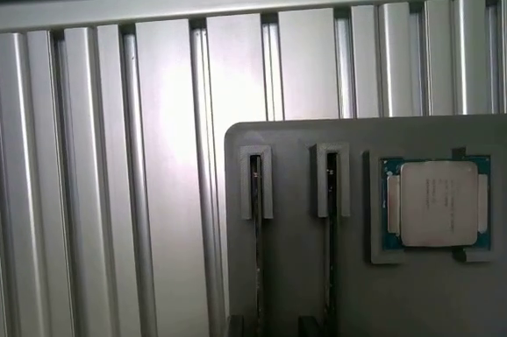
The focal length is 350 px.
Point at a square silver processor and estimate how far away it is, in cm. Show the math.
Pixel: (437, 188)
Endpoints: (439, 161), (439, 246)
Size in pixels = 246 - 161 = 85 px
Real size ≈ 4.2 cm
Depth = focal length · real size / size in pixels = 350 · 4.2 / 85 = 17.3 cm
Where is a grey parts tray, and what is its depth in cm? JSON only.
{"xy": [427, 305], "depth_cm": 18.3}
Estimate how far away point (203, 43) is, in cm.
19.5
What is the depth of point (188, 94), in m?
0.19
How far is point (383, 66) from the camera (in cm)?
18.9
